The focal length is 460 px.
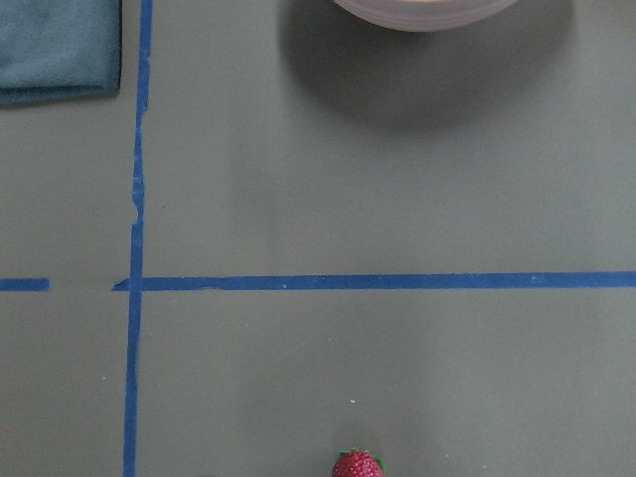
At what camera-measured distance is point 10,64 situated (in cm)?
35.7

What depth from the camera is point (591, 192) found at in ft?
0.972

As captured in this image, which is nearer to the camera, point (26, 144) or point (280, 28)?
point (280, 28)

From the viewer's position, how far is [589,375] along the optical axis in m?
0.287

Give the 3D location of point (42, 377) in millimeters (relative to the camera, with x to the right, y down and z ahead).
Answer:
(-208, 105, 344)

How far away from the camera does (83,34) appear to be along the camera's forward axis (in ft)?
1.144

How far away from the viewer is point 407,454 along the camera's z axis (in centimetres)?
29.9

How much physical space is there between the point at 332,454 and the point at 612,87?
0.999 feet

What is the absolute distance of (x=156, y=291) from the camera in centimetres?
33.6

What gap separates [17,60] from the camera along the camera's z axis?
35.7 centimetres

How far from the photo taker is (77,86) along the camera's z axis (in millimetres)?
354

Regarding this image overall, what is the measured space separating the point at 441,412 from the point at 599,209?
0.166 meters

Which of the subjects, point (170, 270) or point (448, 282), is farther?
point (170, 270)

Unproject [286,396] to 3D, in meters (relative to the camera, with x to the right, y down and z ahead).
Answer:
(-0.022, 0.109, 0.314)

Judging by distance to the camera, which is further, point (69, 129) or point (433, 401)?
point (69, 129)

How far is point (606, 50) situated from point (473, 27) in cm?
8.8

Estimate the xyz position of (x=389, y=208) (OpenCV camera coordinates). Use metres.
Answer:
(0.048, -0.020, 0.315)

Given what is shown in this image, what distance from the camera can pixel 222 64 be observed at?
13.57 inches

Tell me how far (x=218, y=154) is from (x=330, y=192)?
8.9 cm

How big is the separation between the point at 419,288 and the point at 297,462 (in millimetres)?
143

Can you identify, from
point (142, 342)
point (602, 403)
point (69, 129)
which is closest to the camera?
point (602, 403)

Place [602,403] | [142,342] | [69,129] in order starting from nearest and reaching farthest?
1. [602,403]
2. [142,342]
3. [69,129]

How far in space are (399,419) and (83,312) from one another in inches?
9.49
